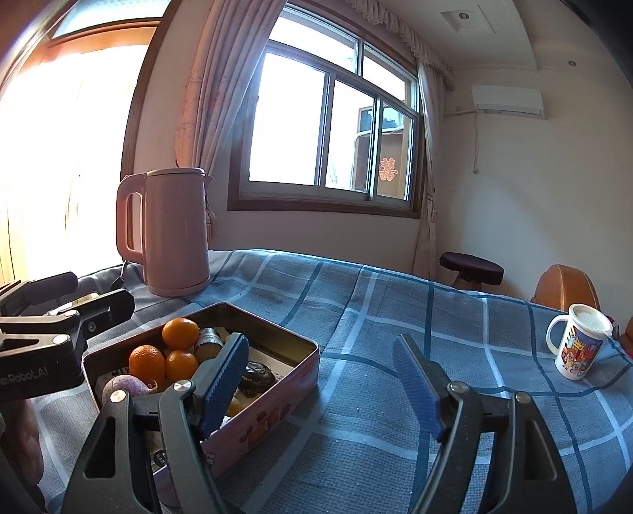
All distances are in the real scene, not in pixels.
(1) Let me check the distance from the spot at (x=178, y=405) to the spot at (x=217, y=132).
Solution: 1095 mm.
(2) Between the spot at (x=385, y=90) and the spot at (x=245, y=403), what's the distance?
Solution: 2208 mm.
(3) Are the camera and the spot at (x=414, y=181) separated by more than 1000 mm? (Y/N)
Solution: Y.
(4) what depth is the spot at (x=178, y=405) at
Solution: 62 mm.
(5) What's the distance to the spot at (x=385, y=90) from the camera position?
Solution: 1546 mm.
(6) The spot at (x=245, y=403) is how far from the camera?
Solution: 194 mm.
(7) How far is the spot at (x=192, y=281) from where the picture was taken?
Solution: 405 mm.
(8) Compute the norm of the vector from the spot at (x=414, y=181) to the spot at (x=192, y=281).
Solution: 2228 mm.
